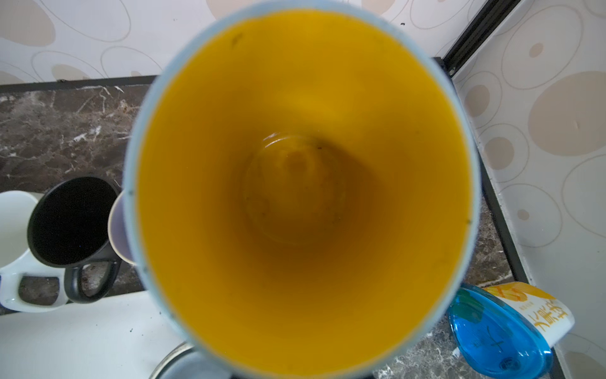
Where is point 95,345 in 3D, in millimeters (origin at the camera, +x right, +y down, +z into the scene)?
(-264, 188, 269)

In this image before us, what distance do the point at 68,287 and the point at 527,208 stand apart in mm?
640

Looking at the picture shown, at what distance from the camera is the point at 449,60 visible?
0.454 metres

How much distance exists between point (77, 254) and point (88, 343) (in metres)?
0.125

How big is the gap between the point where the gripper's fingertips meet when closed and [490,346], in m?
0.309

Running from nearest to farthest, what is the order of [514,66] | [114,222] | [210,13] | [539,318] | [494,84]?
[114,222] < [539,318] < [210,13] < [514,66] < [494,84]

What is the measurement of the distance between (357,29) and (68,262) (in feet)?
1.030

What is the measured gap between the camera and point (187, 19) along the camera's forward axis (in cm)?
34.1

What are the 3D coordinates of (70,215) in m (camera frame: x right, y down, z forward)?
(-0.265, 0.029, 0.241)

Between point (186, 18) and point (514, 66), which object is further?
point (514, 66)

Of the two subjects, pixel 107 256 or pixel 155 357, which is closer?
pixel 107 256

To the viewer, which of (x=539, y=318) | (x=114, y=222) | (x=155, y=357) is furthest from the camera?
(x=155, y=357)

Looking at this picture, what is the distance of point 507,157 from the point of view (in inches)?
15.26

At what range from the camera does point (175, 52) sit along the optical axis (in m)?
0.386

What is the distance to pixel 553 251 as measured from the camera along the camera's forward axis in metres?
0.332

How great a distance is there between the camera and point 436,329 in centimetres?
29.5

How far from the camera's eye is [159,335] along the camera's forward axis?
275 mm

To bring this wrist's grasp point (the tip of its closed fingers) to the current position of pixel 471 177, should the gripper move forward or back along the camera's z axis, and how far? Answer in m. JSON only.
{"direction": "back", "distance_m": 0.043}

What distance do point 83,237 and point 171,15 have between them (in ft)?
1.069

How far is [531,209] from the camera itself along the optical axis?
35.5cm

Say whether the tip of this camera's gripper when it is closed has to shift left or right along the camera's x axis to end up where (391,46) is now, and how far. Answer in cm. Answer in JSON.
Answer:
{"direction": "right", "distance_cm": 2.3}

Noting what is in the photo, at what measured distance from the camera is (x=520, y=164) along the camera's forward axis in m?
0.367

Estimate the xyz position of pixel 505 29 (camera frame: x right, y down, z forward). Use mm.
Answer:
(356, -260, 372)

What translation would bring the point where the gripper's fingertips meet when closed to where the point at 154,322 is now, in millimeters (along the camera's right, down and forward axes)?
(-194, 116, 184)

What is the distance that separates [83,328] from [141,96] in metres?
0.340

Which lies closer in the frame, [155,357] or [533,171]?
[155,357]

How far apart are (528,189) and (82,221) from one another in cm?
65.7
